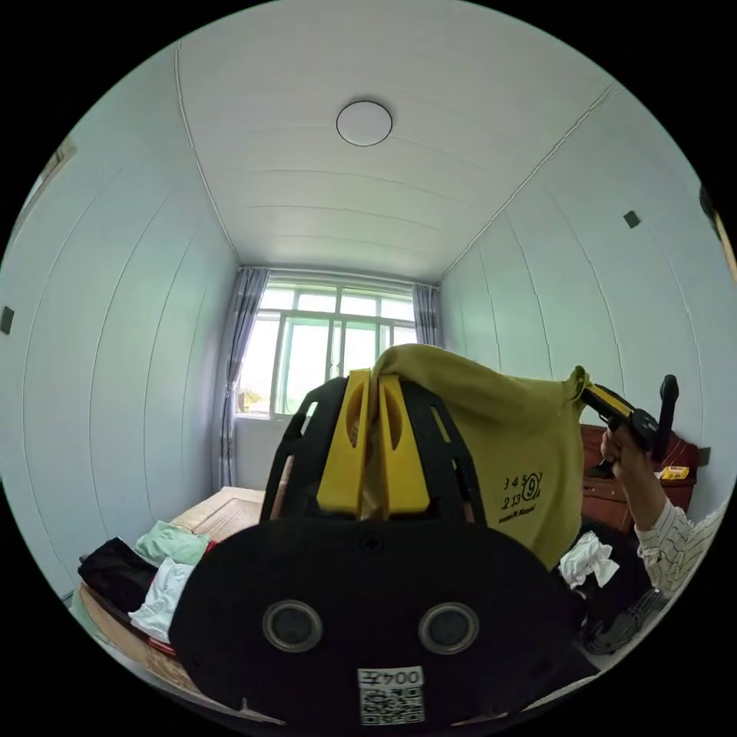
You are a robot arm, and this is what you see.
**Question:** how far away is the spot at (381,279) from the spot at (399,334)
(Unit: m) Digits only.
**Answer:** 1.03

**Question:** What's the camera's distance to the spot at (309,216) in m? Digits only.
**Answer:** 2.25

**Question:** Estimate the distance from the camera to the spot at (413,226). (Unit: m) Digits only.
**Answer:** 2.46

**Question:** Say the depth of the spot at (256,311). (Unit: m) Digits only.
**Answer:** 2.89

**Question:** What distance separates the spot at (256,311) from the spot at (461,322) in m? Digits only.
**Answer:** 3.01

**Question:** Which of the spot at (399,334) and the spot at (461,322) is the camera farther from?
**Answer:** spot at (399,334)

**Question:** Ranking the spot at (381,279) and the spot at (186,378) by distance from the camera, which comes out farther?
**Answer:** spot at (381,279)

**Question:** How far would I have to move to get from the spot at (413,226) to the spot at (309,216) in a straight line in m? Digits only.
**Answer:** 1.37

